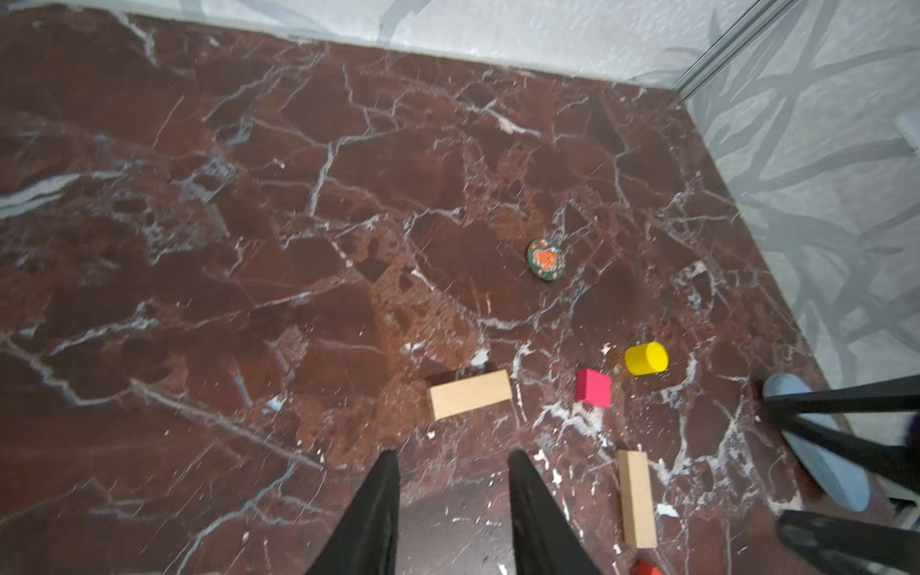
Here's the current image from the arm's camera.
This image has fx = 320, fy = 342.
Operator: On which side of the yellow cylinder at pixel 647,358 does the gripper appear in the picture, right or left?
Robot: left
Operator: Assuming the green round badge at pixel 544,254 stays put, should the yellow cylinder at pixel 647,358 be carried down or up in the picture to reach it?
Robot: up
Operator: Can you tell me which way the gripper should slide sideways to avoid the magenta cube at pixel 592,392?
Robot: left
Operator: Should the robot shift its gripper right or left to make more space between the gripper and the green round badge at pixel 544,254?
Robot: left
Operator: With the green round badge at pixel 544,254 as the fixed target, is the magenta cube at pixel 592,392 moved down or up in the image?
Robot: up
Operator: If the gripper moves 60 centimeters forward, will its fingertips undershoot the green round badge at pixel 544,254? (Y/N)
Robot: N
